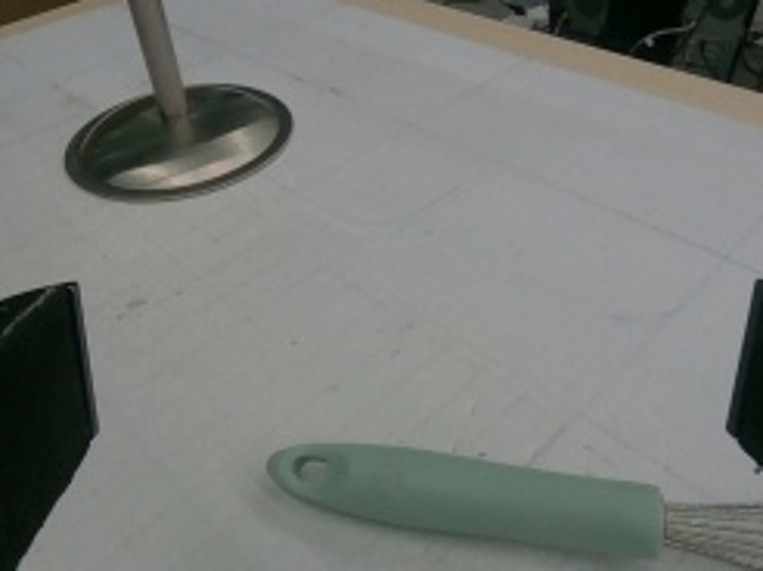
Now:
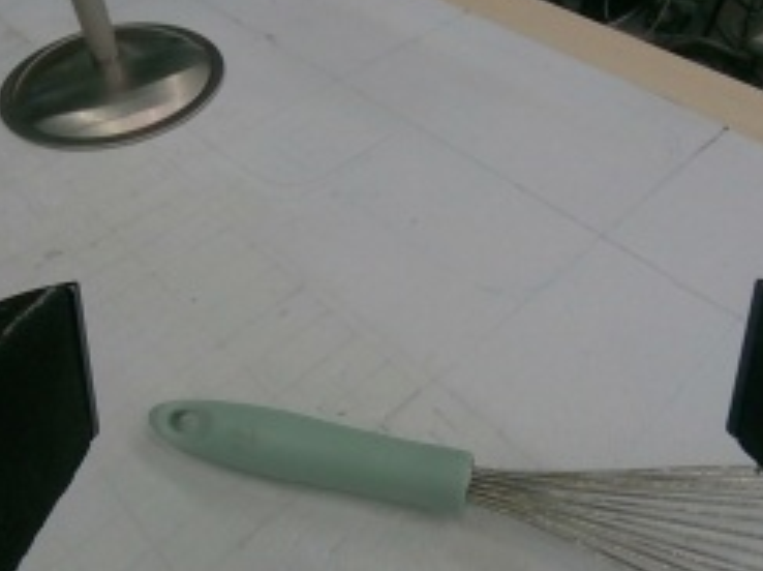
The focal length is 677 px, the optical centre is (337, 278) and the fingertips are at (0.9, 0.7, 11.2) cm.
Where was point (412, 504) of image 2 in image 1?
[590, 552]
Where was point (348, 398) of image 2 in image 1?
[486, 438]
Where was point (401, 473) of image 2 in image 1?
[580, 513]
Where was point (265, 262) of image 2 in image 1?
[366, 301]
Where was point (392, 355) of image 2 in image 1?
[525, 390]
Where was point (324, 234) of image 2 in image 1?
[425, 270]
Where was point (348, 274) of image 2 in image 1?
[460, 309]
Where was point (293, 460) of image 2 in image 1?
[446, 506]
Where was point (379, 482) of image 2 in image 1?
[554, 526]
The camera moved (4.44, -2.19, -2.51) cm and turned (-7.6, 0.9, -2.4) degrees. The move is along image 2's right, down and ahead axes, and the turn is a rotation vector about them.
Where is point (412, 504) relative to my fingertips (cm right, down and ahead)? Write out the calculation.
Match in image 1: (590, 552)
Lens distortion: small
Without the rotation = (590, 552) rotated by (7.6, -0.9, 2.4) degrees = (558, 461)
Disparity in x = 558 - 412 = 146 px
Pixels from centre = 558 - 337 = 221 px
Depth = (focal length * move right - pixels from centre * move ahead) / disparity = (677 * 4.44 - 221 * (-2.51)) / 146 = (3005.88 - (-554.71)) / 146 = 3560.59 / 146 = 24.4 cm
Right of the camera = (x - centre x) * depth / focal length = (412 - 337) * 24.4 / 677 = 2.7 cm
Down from the camera = (y - centre y) * depth / focal length = (504 - 278) * 24.4 / 677 = 8.1 cm
From the fingertips = (right, down, depth) - fingertips = (2.7, 8.1, 24.4) - (0.9, 0.7, 11.2) = (1.8, 7.4, 13.2) cm
If I closed now, would that point be between the fingertips? no
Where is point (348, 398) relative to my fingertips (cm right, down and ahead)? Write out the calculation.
Match in image 1: (486, 438)
Lens distortion: small
Without the rotation = (486, 438) rotated by (7.6, -0.9, 2.4) degrees = (467, 351)
Disparity in x = 467 - 348 = 119 px
Pixels from centre = 467 - 337 = 130 px
Depth = (focal length * move right - pixels from centre * move ahead) / disparity = (677 * 4.44 - 130 * (-2.51)) / 119 = (3005.88 - (-326.3)) / 119 = 3332.18 / 119 = 28.0 cm
Right of the camera = (x - centre x) * depth / focal length = (348 - 337) * 28.0 / 677 = 0.5 cm
Down from the camera = (y - centre y) * depth / focal length = (398 - 278) * 28.0 / 677 = 5.0 cm
From the fingertips = (right, down, depth) - fingertips = (0.5, 5.0, 28.0) - (0.9, 0.7, 11.2) = (-0.4, 4.3, 16.8) cm
If I closed now, would that point be between the fingertips? no
